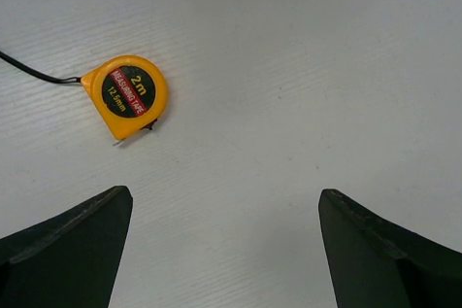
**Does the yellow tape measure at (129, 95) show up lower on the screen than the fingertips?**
No.

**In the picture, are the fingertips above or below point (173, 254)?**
The fingertips appear above point (173, 254) in the picture.

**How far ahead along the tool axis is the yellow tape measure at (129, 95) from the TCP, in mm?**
That'd be 132 millimetres.

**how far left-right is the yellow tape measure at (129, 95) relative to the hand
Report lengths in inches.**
I'd say 3 inches to the left.

